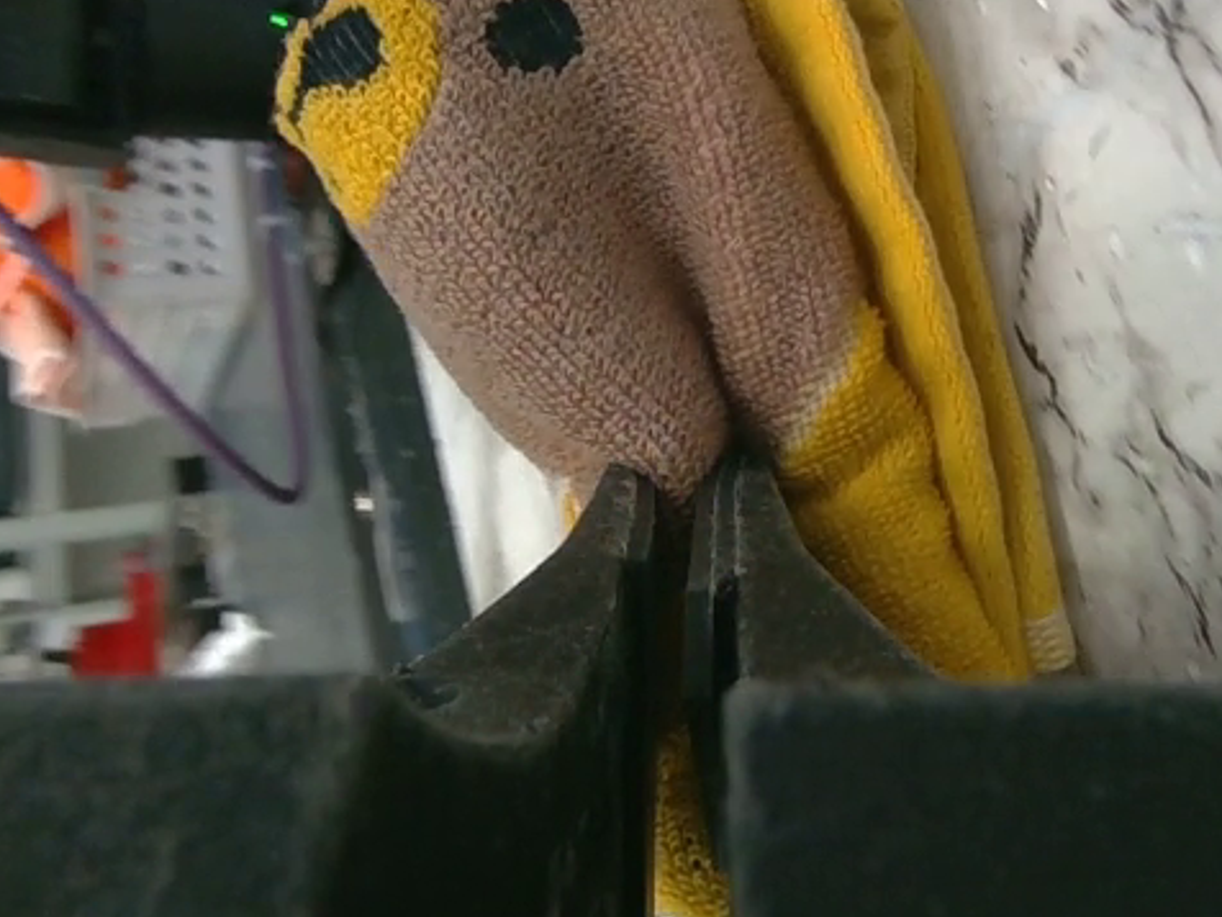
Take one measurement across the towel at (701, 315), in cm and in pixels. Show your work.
Actual span ≈ 6.7 cm
Edge pixels: (479, 402), (969, 212)
Span in pixels = √((969 - 479)² + (402 - 212)²) = 526 px
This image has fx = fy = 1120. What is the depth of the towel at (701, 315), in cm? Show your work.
Depth = focal length × actual span / span in pixels = 1120 × 6.7 / 526 = 14.3 cm
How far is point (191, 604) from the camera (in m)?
0.888
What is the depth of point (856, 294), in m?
0.138
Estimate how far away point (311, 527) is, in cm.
52.1
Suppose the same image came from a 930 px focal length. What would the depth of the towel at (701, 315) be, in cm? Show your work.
Depth = focal length × actual span / span in pixels = 930 × 6.7 / 526 = 11.8 cm
